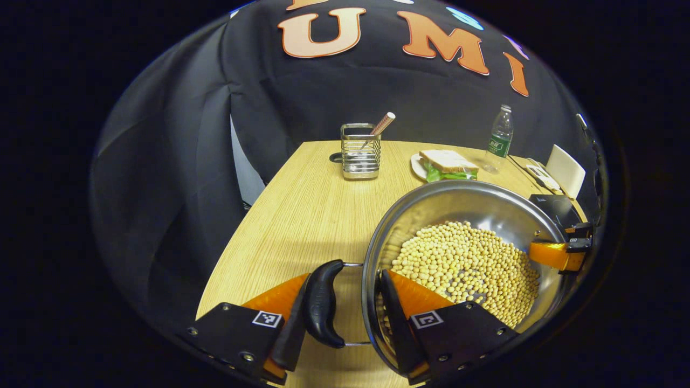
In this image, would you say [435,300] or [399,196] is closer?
[435,300]

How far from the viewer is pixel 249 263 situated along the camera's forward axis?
167mm

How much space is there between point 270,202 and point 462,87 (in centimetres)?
67.5

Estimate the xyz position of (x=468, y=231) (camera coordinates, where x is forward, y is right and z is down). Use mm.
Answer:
(187, 169, 55)

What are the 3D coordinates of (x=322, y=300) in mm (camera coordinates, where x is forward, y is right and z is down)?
(92, -15, 77)

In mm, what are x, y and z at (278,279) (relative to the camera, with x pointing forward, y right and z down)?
(153, -70, 100)

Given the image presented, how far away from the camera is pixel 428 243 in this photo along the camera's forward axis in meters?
0.179

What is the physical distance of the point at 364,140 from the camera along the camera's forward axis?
28.3 cm

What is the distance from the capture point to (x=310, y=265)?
0.563 feet

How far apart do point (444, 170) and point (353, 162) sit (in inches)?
6.70

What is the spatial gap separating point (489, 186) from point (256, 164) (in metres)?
0.714

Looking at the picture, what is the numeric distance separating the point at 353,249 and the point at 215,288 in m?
0.178

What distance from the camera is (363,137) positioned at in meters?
0.279

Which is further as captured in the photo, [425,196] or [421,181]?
[421,181]

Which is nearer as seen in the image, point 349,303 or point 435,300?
point 435,300

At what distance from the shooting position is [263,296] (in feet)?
0.286

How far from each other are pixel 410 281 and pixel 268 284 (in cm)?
13.9

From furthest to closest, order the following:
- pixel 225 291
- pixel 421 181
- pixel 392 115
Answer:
pixel 421 181 → pixel 392 115 → pixel 225 291

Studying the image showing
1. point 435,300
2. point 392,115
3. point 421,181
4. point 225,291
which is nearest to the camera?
point 435,300

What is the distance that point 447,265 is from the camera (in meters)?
0.152

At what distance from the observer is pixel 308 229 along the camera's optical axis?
0.709 ft

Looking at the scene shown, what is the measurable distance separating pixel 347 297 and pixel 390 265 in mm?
58

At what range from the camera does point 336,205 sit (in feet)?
0.843
